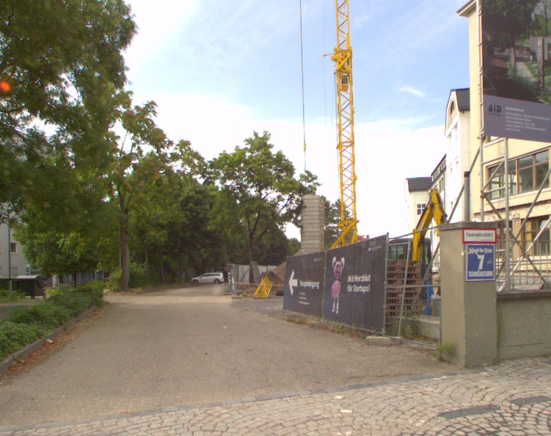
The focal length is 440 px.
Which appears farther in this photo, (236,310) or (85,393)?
(236,310)

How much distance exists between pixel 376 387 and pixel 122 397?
3.10m

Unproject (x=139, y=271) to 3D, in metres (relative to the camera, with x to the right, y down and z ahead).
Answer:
(-10.97, 4.38, 35.36)

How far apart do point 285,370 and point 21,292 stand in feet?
78.9

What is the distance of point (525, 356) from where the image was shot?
6.16 m

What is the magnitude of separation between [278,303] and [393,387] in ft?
52.2

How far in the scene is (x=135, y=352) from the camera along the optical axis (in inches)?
315

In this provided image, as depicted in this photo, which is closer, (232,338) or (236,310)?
(232,338)

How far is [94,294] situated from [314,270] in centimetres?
1006

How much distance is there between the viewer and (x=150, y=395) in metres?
5.05

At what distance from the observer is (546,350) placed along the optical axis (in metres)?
6.27

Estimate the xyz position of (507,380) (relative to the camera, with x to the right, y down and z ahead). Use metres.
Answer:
(2.94, 2.02, 5.20)

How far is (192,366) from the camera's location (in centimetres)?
661

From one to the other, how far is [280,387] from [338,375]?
0.91 meters

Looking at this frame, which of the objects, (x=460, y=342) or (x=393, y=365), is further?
(x=393, y=365)

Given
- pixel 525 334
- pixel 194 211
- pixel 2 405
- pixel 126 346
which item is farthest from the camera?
pixel 194 211

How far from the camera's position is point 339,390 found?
5066mm

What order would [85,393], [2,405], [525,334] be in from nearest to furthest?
[2,405] < [85,393] < [525,334]

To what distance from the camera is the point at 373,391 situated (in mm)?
4921

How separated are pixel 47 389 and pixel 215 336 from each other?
4.79 metres

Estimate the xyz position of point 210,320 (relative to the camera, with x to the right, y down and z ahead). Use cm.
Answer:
(-210, 329, 1397)

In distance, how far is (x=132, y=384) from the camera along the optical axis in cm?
562

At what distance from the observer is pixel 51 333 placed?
954 cm
